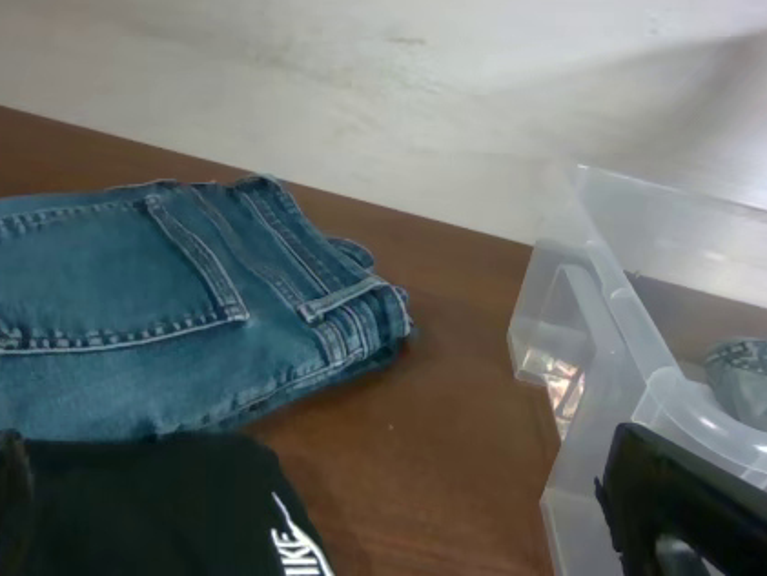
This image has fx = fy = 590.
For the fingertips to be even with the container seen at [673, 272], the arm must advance thirty-one centimetres.
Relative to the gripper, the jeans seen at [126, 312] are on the left.
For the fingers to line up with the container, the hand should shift twenty-five centimetres to the right.
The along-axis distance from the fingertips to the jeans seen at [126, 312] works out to nineteen centimetres.
